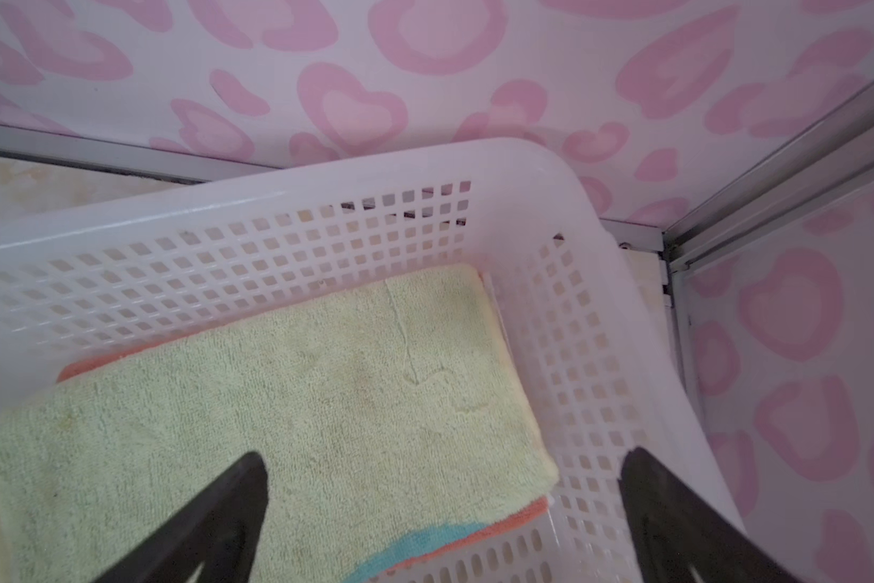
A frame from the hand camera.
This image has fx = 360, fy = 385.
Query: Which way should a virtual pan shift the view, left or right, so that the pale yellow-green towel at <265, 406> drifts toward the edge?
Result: right
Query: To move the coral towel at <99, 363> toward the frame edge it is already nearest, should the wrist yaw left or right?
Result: right
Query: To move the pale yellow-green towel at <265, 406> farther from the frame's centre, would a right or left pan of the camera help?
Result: right
